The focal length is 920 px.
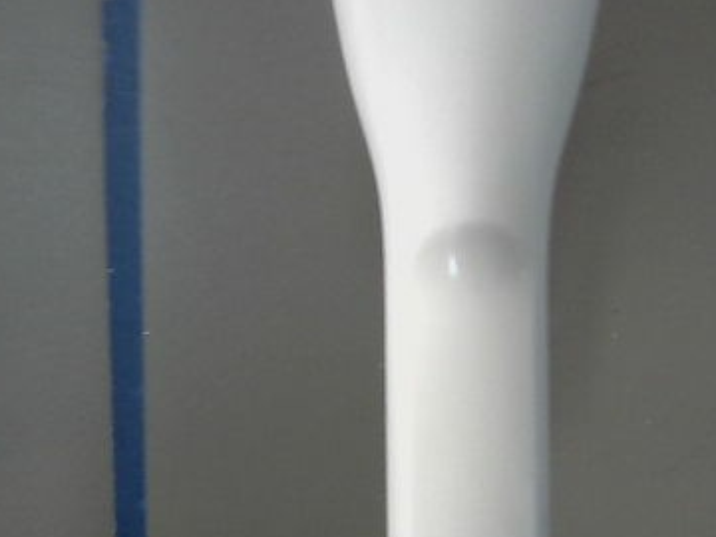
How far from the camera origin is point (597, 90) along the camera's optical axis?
261mm

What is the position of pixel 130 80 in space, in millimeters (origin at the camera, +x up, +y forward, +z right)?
(51, 254, -61)

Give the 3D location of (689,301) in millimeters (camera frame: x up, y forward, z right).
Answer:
(-10, 285, 104)

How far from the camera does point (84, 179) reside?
0.861 feet

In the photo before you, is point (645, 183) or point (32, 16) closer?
point (32, 16)

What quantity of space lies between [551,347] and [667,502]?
7.5cm

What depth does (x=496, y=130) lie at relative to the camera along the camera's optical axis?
0.133m

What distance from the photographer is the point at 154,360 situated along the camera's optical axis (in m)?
0.282

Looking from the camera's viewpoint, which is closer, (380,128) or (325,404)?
(380,128)

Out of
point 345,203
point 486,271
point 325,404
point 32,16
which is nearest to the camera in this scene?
point 486,271

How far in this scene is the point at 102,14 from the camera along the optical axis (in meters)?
0.248

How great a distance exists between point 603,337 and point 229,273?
11.8 centimetres

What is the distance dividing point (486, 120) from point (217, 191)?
0.475 feet

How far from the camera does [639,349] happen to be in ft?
0.950

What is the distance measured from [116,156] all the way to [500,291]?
159 mm

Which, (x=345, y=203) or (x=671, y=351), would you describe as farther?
(x=671, y=351)

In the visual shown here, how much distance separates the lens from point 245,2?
248 millimetres

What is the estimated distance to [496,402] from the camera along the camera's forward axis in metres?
0.131

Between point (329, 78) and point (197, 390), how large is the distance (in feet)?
0.341

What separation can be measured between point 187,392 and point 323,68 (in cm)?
10.7

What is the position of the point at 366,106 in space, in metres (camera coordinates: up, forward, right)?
(0.026, 0.148, 0.001)

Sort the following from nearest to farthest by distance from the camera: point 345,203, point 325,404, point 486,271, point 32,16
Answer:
1. point 486,271
2. point 32,16
3. point 345,203
4. point 325,404

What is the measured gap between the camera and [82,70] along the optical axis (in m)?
0.252
